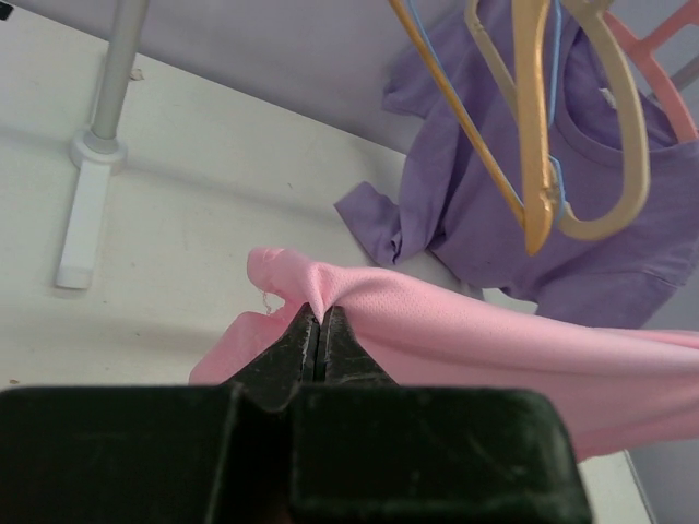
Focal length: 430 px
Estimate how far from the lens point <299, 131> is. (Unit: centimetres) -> Around 71.4 centimetres.
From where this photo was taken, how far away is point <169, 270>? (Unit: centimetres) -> I'd say 48.4 centimetres.
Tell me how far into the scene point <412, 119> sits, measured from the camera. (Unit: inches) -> Roughly 31.1 inches.
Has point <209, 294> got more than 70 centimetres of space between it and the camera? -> No.
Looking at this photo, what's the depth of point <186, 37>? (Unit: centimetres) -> Depth: 62.8 centimetres.
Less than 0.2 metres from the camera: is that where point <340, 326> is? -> Yes.
